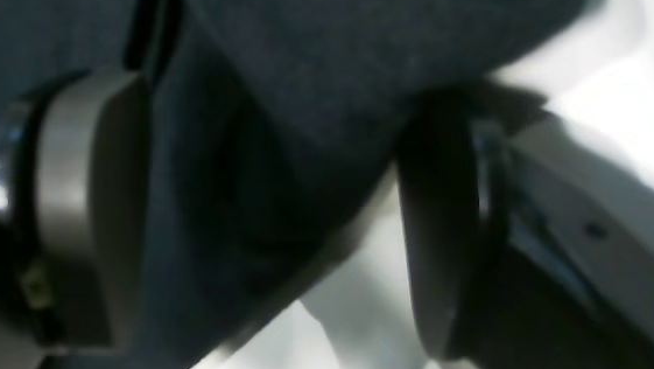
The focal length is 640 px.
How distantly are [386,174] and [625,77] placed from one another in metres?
0.038

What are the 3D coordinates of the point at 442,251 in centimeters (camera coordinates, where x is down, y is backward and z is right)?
(0.9, -9.2, 1.6)

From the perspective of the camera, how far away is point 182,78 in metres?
0.129

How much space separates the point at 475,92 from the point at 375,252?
0.037 m

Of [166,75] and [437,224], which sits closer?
[437,224]

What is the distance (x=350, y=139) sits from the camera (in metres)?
0.108

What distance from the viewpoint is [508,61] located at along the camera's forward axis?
0.096 meters

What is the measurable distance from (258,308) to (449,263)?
0.192ft

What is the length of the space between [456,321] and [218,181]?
0.058 m

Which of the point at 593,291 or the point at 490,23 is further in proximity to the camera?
the point at 490,23

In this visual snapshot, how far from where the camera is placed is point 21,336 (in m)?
0.085

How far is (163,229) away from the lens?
0.137 meters

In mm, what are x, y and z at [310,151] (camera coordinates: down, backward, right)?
(-6, -111, -3)

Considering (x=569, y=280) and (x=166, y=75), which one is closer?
(x=569, y=280)

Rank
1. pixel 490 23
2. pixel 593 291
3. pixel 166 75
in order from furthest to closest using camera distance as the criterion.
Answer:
pixel 166 75 → pixel 490 23 → pixel 593 291

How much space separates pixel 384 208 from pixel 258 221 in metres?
0.026

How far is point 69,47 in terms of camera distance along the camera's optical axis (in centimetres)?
15.1

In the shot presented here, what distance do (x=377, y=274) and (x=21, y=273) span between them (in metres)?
0.066

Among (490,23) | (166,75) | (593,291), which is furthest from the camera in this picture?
(166,75)

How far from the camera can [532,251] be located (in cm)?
7.7

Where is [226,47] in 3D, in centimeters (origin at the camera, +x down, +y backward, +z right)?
(-2.6, -11.8, -1.9)

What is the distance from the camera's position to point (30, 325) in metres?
0.087

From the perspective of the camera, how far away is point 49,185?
0.258ft
